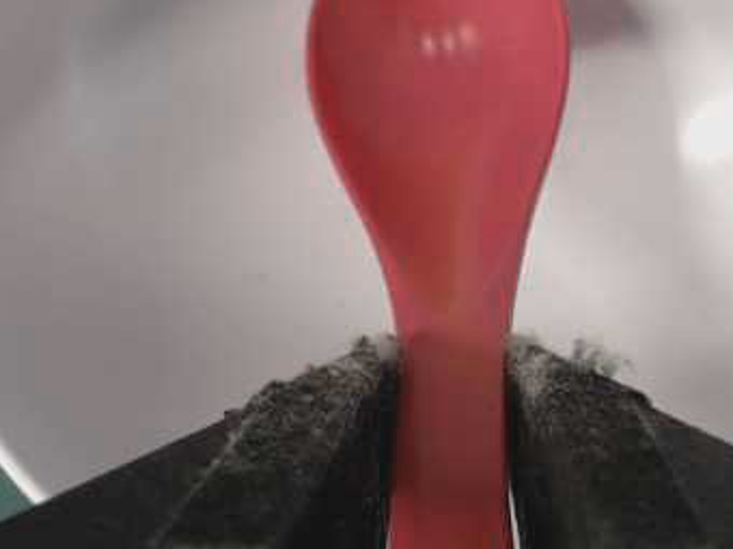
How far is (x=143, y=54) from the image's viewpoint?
205mm

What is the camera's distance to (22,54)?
0.192m

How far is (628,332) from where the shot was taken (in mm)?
210

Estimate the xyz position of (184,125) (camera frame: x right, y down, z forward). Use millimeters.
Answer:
(-27, -22, 209)

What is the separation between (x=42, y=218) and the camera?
0.638ft

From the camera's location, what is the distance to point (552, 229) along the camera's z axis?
21.8 cm

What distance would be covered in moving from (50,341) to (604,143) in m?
0.087

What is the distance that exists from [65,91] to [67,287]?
2.7cm

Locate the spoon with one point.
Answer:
[443,76]

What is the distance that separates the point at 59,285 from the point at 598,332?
3.13 inches

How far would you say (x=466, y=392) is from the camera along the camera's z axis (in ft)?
0.524

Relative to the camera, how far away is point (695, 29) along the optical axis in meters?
0.207

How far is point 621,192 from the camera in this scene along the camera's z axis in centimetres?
21.4

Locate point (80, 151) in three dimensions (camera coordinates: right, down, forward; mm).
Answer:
(-40, -17, 199)

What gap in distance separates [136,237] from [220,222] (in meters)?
0.014
